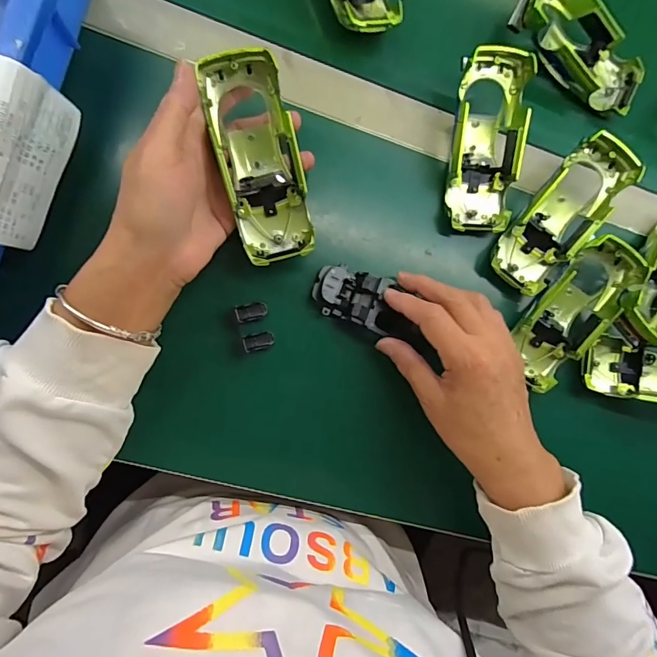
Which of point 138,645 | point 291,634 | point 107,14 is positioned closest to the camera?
point 138,645

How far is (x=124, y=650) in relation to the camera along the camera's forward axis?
0.183 metres

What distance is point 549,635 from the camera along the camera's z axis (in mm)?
280

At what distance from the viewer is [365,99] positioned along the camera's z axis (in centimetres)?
34.7

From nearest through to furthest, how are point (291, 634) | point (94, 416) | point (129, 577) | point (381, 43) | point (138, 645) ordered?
point (138, 645), point (291, 634), point (129, 577), point (94, 416), point (381, 43)

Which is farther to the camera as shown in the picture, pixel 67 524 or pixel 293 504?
pixel 293 504

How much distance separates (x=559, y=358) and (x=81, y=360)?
0.362 meters

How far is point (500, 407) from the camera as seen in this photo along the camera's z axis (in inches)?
10.84

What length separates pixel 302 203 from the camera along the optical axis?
0.310m

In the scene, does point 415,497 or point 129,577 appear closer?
point 129,577

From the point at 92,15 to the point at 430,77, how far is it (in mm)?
278

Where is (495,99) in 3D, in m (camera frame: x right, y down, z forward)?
(0.136, -0.186, 0.344)

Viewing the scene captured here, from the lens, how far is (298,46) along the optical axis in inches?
14.60

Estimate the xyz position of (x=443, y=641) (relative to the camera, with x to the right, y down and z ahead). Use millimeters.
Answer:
(68, 184, 249)

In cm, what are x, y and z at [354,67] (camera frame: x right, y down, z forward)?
(2.3, -23.2, 37.6)

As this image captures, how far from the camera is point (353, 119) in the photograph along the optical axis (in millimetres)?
346

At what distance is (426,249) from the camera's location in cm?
35.4

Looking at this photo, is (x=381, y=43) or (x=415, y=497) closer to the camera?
(x=415, y=497)

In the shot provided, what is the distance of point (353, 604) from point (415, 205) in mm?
290

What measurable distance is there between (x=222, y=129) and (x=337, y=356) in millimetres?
186

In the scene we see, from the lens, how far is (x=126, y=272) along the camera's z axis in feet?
0.807

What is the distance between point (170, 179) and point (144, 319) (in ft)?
0.290

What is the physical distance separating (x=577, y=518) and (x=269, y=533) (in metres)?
0.209
